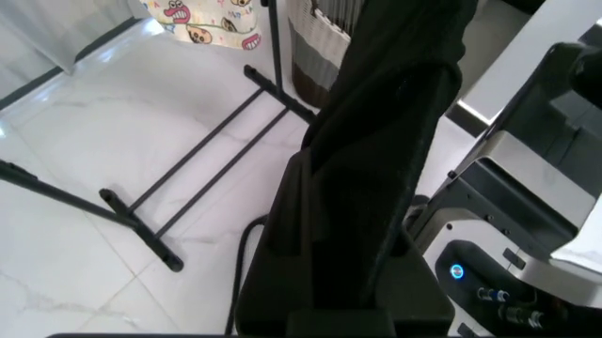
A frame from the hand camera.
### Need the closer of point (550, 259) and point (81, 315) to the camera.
Point (550, 259)

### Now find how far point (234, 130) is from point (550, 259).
998mm

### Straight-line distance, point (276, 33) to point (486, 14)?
1118mm

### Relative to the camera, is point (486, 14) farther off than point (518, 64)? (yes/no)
Yes

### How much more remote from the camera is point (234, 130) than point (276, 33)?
242mm

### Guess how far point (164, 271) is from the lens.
953mm

